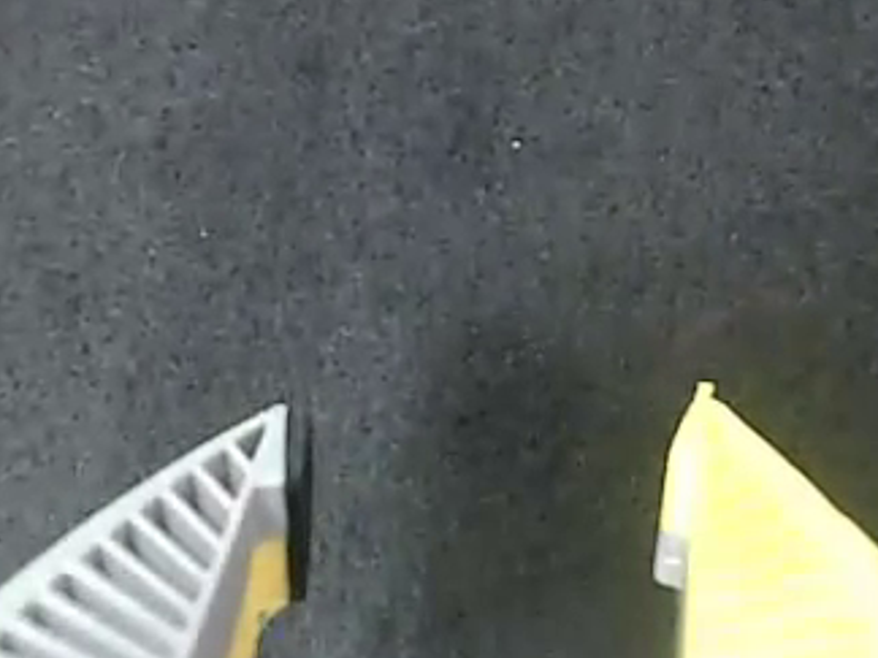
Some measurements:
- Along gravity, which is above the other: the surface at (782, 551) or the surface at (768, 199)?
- The surface at (782, 551) is higher.
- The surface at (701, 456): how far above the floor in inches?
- It's 1.0 inches up.
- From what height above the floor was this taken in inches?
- The camera is at 5.8 inches.
